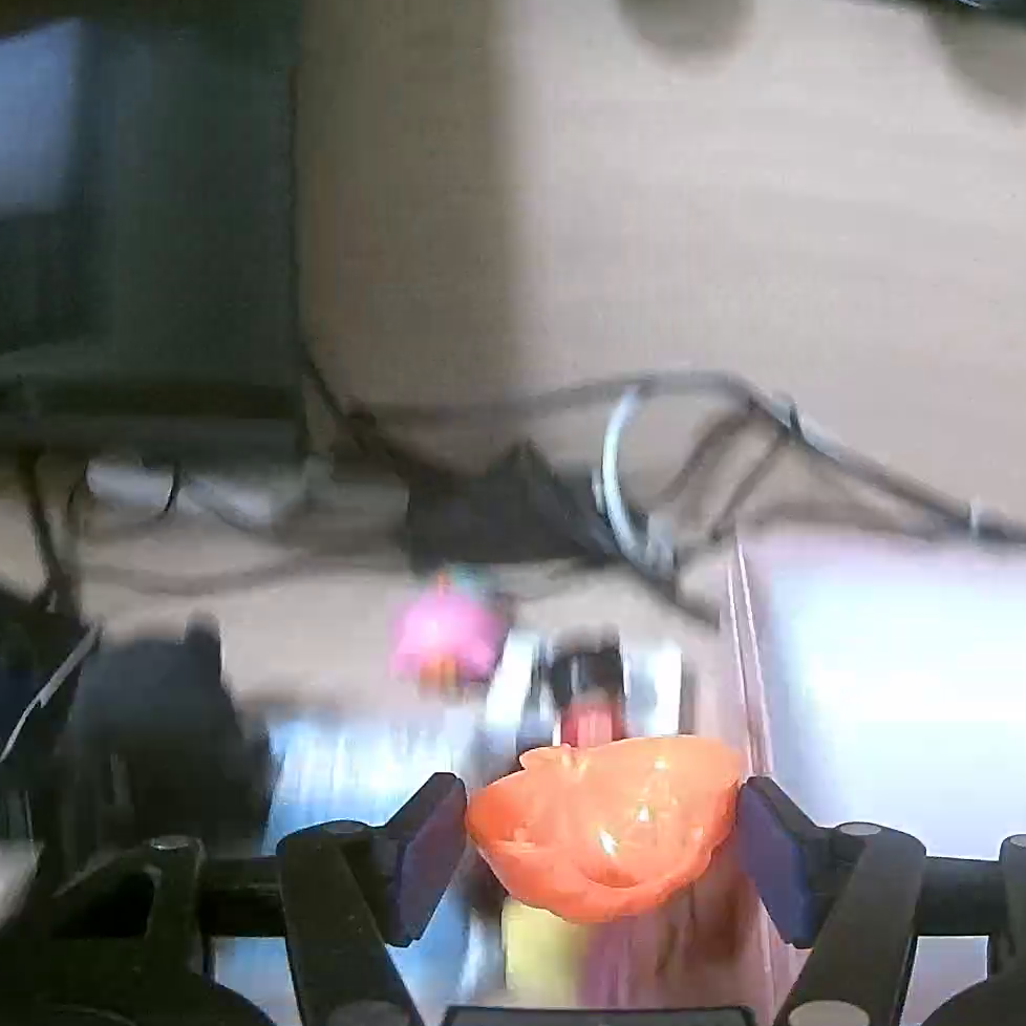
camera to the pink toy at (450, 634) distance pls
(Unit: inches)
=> Approx. 12.5 inches.
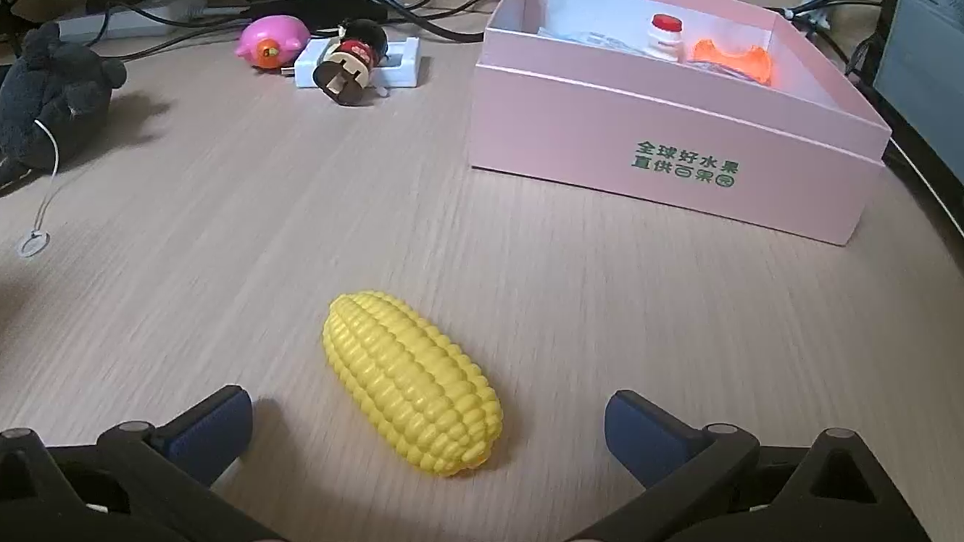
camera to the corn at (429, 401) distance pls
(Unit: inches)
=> Approx. 5.2 inches.
